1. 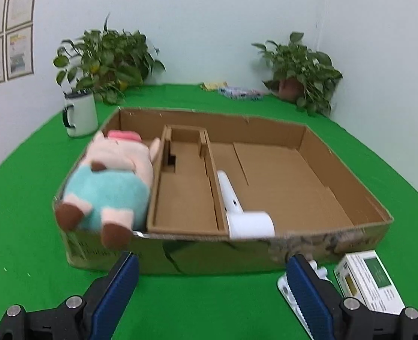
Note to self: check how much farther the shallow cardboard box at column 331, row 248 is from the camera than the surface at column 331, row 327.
0.171 metres
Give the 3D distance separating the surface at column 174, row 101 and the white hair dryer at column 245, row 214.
0.665 metres
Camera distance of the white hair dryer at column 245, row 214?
0.244 metres
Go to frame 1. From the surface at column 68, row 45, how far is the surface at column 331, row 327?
1.240 metres
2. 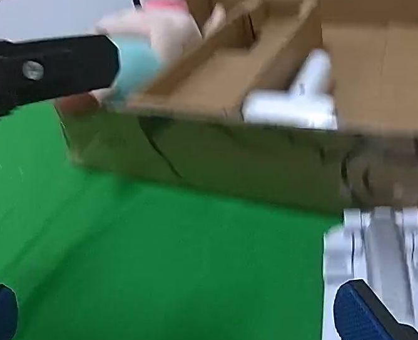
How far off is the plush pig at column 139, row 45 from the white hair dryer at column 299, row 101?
0.153 metres
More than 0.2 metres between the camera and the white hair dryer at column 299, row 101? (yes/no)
yes
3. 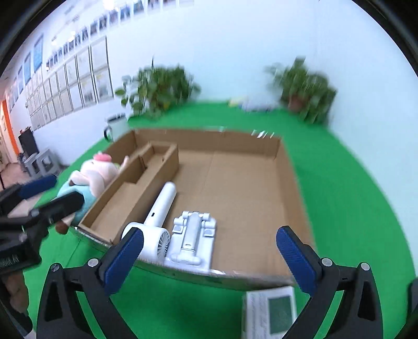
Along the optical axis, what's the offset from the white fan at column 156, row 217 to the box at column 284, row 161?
0.096 metres
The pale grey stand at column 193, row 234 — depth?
0.259 metres
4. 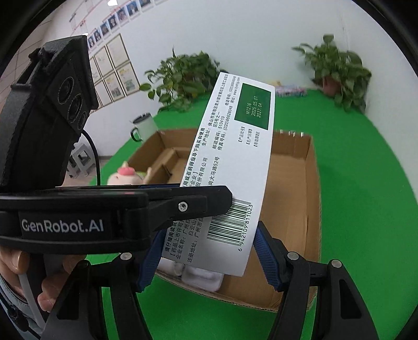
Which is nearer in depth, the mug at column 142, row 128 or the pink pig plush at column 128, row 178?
the pink pig plush
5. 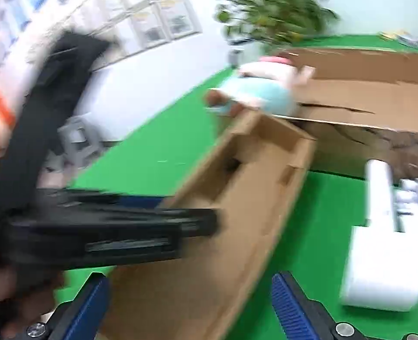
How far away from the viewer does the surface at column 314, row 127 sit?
0.287 metres
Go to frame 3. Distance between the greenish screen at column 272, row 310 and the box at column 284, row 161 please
0.328 metres
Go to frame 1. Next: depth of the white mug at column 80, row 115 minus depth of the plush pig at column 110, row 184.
0.273 metres
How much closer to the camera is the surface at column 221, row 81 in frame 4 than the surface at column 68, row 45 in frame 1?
0.690 metres
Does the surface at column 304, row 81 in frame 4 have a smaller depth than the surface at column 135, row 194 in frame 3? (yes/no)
no
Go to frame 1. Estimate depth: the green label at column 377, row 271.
0.202 metres
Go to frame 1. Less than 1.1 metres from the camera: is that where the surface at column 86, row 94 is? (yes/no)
yes
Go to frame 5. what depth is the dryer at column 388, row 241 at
0.153 metres
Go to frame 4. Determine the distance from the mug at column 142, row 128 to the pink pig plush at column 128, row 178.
0.377 metres
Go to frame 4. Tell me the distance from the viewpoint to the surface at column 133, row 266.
0.066 metres
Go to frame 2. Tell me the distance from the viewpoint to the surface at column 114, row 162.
0.327 metres
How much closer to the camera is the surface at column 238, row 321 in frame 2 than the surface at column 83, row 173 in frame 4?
2.408 metres
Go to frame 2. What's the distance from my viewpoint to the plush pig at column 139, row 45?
0.324 metres
